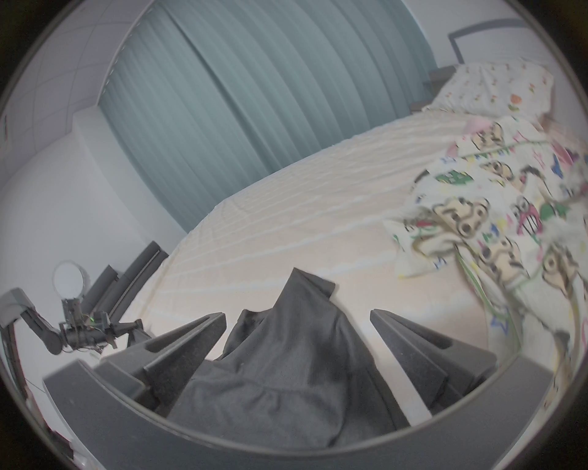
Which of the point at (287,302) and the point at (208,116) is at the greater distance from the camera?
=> The point at (208,116).
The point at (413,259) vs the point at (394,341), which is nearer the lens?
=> The point at (394,341).
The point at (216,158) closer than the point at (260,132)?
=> No.
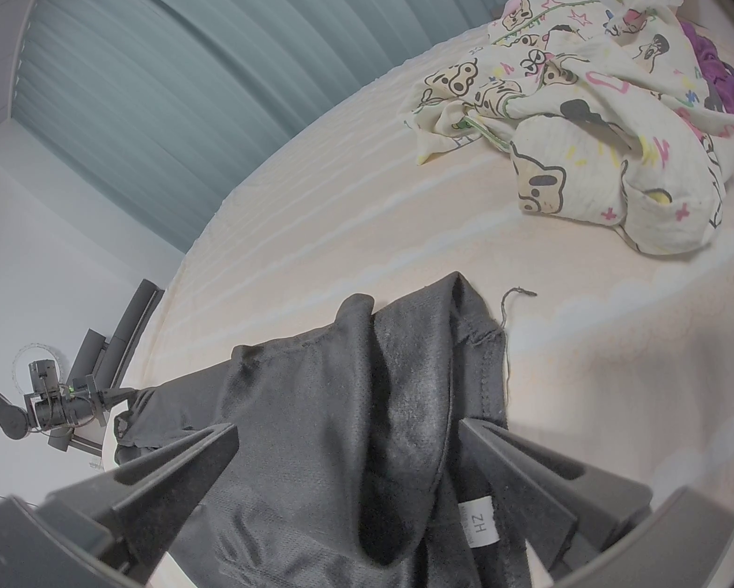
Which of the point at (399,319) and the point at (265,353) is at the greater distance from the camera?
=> The point at (265,353).
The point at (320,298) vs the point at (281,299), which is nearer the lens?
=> The point at (320,298).
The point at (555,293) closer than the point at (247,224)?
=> Yes.
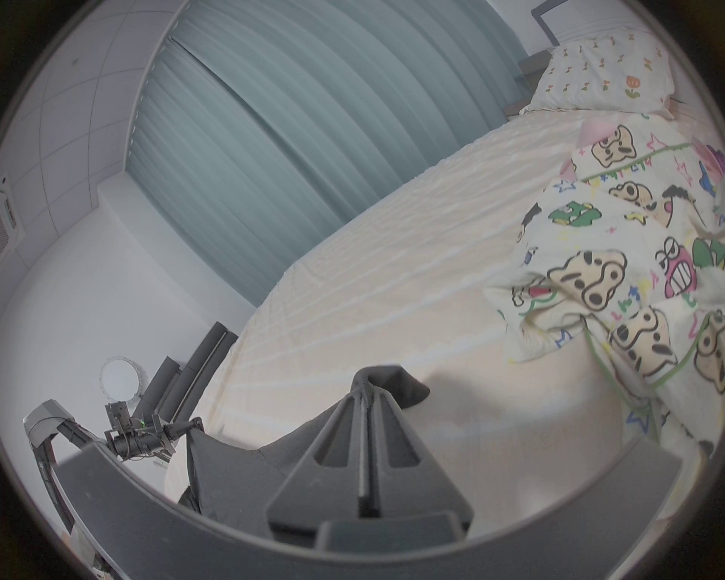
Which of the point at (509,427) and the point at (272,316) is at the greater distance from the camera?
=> The point at (272,316).
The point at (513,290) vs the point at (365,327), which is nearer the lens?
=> The point at (513,290).
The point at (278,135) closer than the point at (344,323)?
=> No.
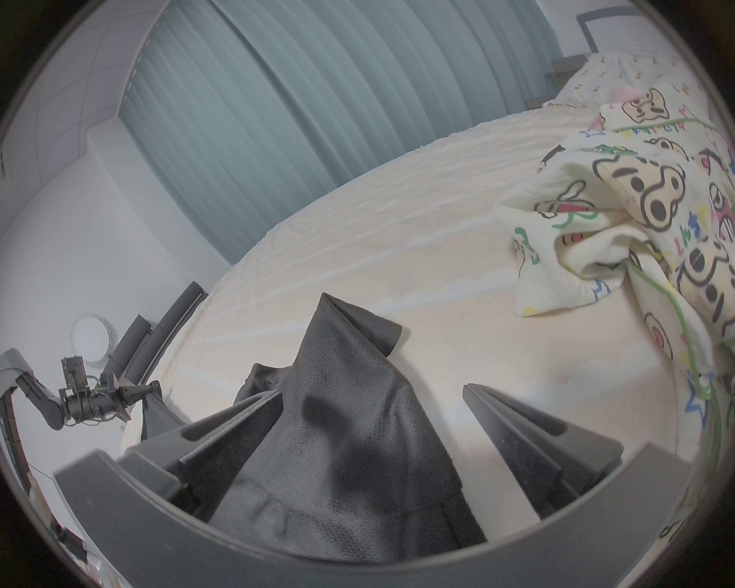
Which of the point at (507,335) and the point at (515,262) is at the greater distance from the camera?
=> The point at (515,262).
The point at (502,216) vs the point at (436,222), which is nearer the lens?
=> The point at (502,216).
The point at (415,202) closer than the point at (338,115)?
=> Yes.
